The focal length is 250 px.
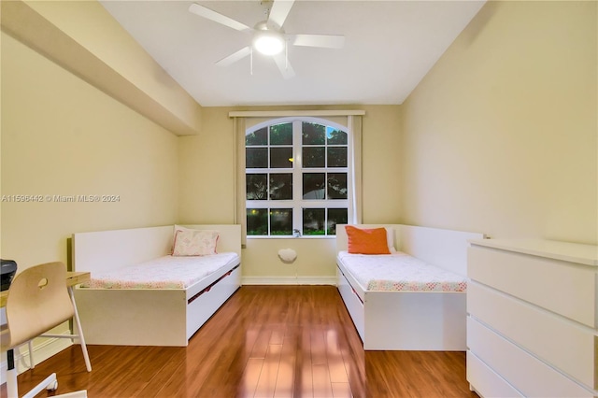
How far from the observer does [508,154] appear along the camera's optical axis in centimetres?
166

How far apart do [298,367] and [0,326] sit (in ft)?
5.38

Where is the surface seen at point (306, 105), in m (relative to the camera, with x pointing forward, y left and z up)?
(3.64, -0.10, 1.37)

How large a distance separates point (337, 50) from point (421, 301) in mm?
2316

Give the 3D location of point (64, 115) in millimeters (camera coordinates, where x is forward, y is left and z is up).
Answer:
(1979, 1857, 663)

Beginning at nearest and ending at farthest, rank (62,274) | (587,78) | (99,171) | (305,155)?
(587,78), (62,274), (99,171), (305,155)

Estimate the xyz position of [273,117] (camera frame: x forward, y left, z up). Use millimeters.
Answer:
(3715, 383, 1218)

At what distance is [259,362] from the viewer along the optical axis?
176 cm

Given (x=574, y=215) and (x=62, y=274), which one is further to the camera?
(x=62, y=274)

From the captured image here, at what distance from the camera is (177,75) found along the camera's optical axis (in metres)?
2.81

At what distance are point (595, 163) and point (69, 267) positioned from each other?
344 cm

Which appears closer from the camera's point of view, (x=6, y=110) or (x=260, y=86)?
(x=6, y=110)

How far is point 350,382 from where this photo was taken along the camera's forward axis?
155cm

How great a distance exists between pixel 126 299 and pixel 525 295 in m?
2.58

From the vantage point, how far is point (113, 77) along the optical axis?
209 centimetres

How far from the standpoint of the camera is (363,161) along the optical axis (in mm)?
3652

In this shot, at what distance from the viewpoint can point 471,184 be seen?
2041 millimetres

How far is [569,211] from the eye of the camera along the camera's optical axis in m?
1.27

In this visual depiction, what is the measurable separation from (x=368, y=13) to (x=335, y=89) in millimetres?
1239

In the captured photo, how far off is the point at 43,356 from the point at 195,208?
2205 millimetres

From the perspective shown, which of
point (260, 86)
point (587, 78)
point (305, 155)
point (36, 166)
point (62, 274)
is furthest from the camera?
point (305, 155)

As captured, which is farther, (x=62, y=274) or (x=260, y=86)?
(x=260, y=86)

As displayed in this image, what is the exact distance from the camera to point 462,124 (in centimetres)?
216
